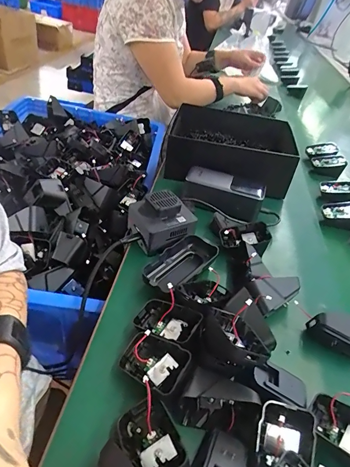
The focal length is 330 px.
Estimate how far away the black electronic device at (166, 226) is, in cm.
46.5
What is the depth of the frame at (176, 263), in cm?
42.6
